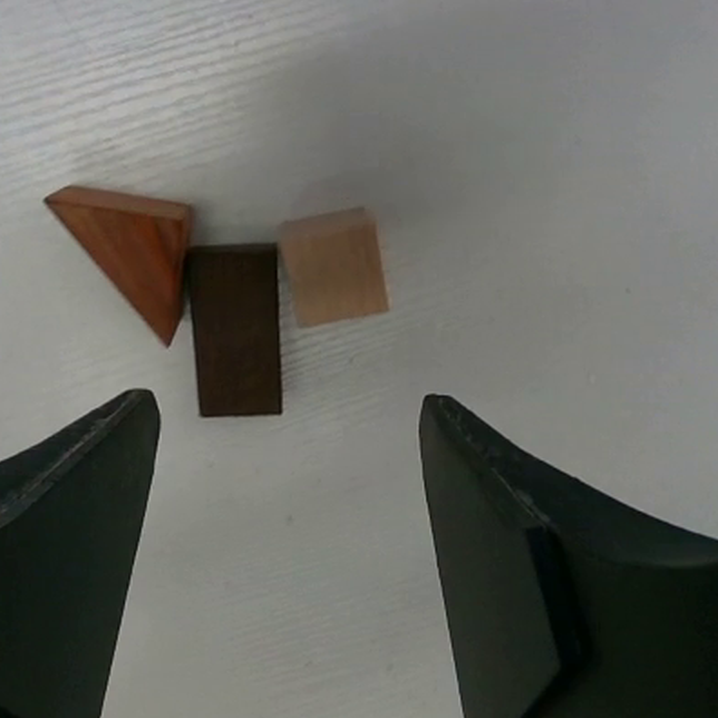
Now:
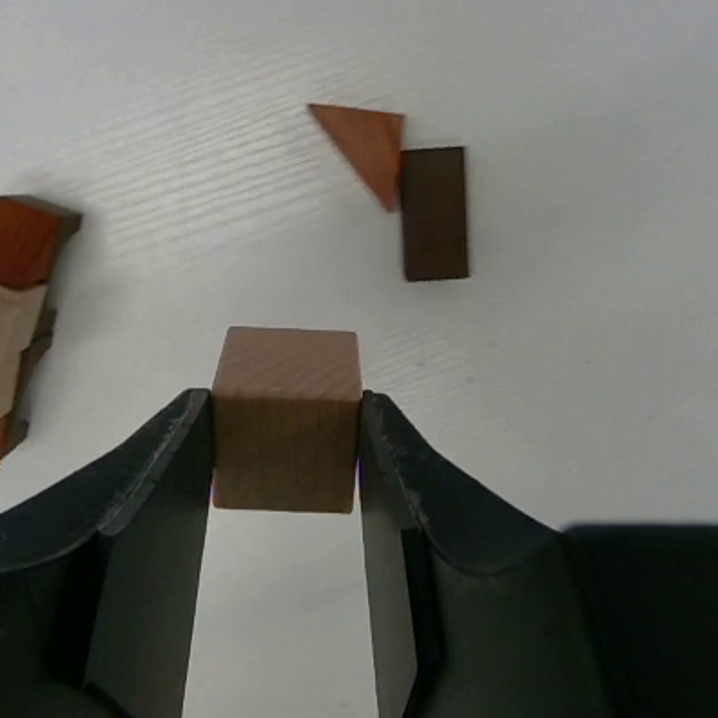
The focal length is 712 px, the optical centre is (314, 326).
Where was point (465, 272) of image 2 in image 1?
[276, 408]
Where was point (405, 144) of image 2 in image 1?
[195, 240]
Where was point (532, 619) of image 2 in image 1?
on the gripper
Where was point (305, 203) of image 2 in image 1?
[70, 306]
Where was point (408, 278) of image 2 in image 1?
[203, 412]
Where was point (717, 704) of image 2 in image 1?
on the gripper
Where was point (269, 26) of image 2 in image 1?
[5, 68]
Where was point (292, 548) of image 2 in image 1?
hidden
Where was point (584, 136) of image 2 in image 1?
[438, 233]
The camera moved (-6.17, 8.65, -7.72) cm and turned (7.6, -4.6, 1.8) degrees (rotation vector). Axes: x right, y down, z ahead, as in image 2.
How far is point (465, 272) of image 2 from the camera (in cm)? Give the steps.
Match in image 1: (276, 408)
Lens distortion: small
Without the rotation = (276, 408) rotated by (-7.6, 4.6, -1.8) degrees = (337, 506)
Parallax in y = 506 - 272 = 234 px
Pixels from centre = 506 - 326 = 180 px
Depth = (focal length * move down - pixels from centre * move ahead) / parallax = (712 * 8.65 - 180 * (-7.72)) / 234 = (6158.8 - (-1389.6)) / 234 = 7548.4 / 234 = 32.3 cm
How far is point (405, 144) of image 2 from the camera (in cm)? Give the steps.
Match in image 1: (195, 240)
Lens distortion: small
Without the rotation = (195, 240) rotated by (-7.6, 4.6, -1.8) degrees = (253, 338)
Parallax in y = 338 - 144 = 194 px
Pixels from centre = 338 - 326 = 12 px
Depth = (focal length * move down - pixels from centre * move ahead) / parallax = (712 * 8.65 - 12 * (-7.72)) / 194 = (6158.8 - (-92.64)) / 194 = 6251.44 / 194 = 32.2 cm
